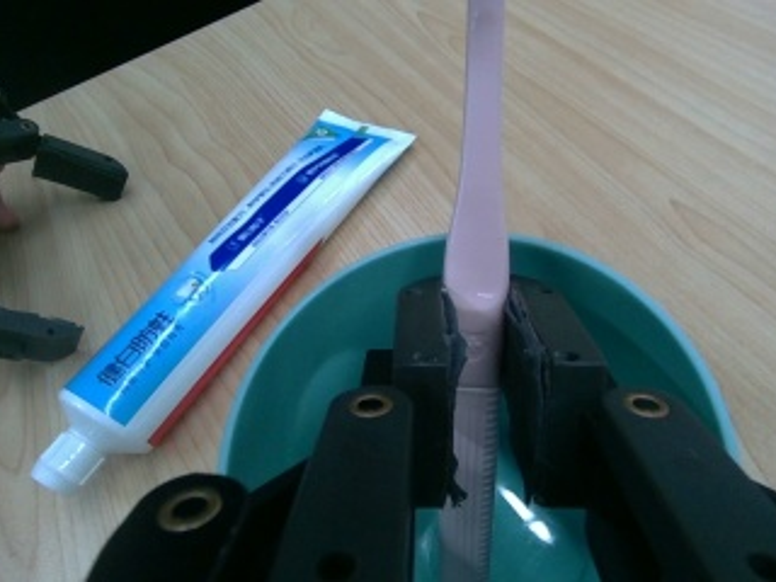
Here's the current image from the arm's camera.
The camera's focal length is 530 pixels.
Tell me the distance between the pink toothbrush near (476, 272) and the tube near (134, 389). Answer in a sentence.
The direct distance between the pink toothbrush near (476, 272) and the tube near (134, 389) works out to 14.6 cm.

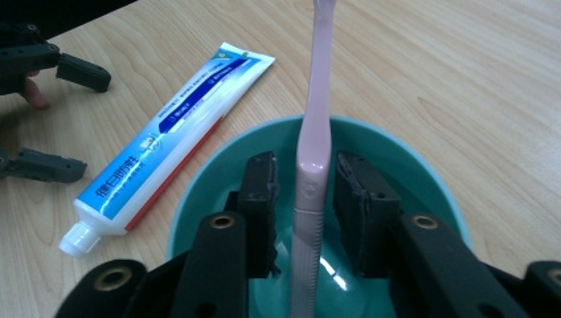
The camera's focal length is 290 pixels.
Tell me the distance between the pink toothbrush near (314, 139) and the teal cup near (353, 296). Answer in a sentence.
The direct distance between the pink toothbrush near (314, 139) and the teal cup near (353, 296) works out to 11.4 cm.

